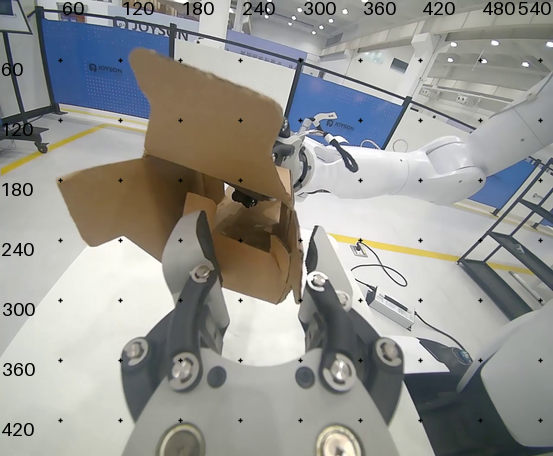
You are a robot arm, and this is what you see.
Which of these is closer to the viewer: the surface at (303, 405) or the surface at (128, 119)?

The surface at (303, 405).

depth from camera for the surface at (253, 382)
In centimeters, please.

~5.7 cm.

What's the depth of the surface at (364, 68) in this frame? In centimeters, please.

~470.1 cm.

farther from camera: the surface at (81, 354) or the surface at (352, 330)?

The surface at (81, 354).

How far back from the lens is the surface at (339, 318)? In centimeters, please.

~7.1 cm.

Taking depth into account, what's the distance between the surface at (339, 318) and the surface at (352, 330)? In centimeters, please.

~0.6 cm.

